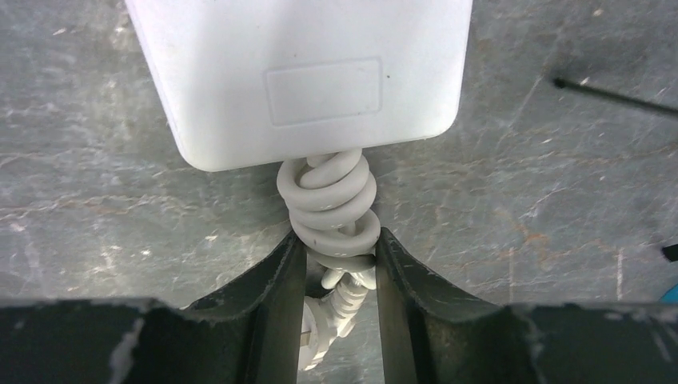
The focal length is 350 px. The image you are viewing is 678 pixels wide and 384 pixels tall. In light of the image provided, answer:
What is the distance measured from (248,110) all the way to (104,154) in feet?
0.214

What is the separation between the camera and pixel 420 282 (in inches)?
3.45

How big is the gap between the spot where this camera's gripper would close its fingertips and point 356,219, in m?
0.036

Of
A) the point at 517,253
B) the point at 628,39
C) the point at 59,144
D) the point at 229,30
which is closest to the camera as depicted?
the point at 229,30

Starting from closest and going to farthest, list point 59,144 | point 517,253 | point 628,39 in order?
point 59,144 → point 628,39 → point 517,253

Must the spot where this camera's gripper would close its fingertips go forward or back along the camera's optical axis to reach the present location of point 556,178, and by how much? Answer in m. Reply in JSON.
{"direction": "forward", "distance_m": 0.019}

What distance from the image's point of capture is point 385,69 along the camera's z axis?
83 mm

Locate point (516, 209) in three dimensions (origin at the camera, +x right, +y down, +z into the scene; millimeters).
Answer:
(87, 8, 175)

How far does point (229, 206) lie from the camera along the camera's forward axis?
0.444 ft

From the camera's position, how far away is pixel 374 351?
0.725ft

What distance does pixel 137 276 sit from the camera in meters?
0.144

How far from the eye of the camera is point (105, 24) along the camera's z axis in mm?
94

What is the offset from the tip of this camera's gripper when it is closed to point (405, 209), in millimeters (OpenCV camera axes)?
(30, -11, 8)

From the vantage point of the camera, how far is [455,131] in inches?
5.49

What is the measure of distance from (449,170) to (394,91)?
0.242 ft

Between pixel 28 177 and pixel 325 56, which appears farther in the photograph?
pixel 28 177

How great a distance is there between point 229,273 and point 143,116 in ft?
0.252

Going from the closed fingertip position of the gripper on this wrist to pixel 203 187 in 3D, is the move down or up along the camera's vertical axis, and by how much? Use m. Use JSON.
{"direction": "up", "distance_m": 0.021}

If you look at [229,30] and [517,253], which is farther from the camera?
[517,253]

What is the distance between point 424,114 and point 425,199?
0.232 ft

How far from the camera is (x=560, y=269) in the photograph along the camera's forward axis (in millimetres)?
216

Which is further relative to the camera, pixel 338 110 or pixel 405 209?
pixel 405 209

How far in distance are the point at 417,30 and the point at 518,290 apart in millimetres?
196

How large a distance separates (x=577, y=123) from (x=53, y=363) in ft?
0.600

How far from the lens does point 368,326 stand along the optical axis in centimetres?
20.4

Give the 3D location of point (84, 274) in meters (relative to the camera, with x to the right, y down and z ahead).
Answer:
(-0.105, 0.033, 0.138)

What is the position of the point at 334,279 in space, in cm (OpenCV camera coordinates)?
(-0.4, 3.9, 15.4)
